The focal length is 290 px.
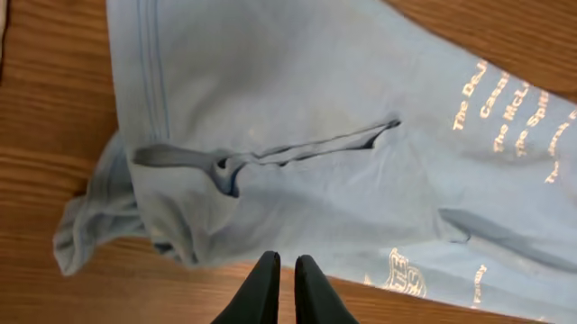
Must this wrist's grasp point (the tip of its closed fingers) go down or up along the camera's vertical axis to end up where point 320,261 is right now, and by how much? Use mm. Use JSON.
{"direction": "down", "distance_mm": 40}

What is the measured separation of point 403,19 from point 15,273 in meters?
0.298

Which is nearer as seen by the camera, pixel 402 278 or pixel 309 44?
pixel 309 44

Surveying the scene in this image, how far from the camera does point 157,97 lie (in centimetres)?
17.1

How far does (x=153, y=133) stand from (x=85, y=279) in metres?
0.112

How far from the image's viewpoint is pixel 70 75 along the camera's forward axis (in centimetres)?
16.4

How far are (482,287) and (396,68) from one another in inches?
8.33

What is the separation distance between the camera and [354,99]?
19.6 centimetres

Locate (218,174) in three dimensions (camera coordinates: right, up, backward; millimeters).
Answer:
(-45, -7, -185)

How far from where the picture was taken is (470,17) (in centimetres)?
19.8

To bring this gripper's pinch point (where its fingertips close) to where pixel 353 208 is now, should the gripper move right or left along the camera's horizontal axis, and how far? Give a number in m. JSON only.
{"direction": "right", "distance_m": 0.047}

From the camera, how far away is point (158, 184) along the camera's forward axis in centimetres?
17.5

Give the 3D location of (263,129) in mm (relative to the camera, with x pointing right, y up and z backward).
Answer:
(-17, 21, -187)

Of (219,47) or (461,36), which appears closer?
(219,47)

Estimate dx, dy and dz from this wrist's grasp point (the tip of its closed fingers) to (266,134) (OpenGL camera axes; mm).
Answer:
(-14, 52, -92)

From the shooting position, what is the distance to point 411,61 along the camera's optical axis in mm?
196

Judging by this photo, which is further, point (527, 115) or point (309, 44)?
point (527, 115)

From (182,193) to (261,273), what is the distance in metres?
0.120

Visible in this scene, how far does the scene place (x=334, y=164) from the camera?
20.2cm

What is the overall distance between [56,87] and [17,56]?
23mm

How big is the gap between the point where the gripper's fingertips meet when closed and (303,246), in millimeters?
117

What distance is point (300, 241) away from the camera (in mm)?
208

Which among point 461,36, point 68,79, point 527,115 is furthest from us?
point 527,115

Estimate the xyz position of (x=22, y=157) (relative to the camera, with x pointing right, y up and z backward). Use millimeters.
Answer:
(-157, 3, -170)

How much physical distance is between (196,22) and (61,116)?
96mm

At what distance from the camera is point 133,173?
171mm

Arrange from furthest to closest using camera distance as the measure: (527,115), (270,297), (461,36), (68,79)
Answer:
1. (527,115)
2. (461,36)
3. (68,79)
4. (270,297)
